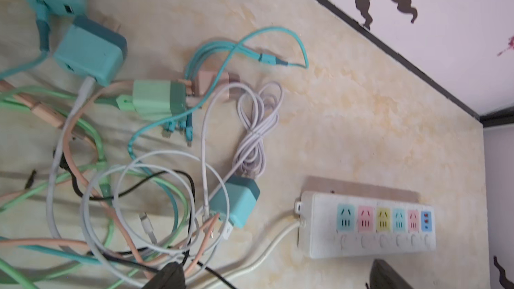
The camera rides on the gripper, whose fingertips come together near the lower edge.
Q1. State the lateral offset of the power strip @ [347, 225] with respect to the gripper tips. Reply in plain English.
A1. Close to 4.3 inches to the right.

Q2. Along the gripper's forward direction, how far do the fingertips have left to the teal plug @ [91, 54]? Reply in plain English.
A2. Roughly 6.3 inches.

Q3. How far does the teal plug @ [91, 54] sit to either side of the jaws? Reply in plain English.
A3. Something like 6.4 inches to the left.

Q4. how far forward must the claw go to be level with the power strip @ [347, 225]
Reply in plain English.
A4. I'd say 7.3 inches.

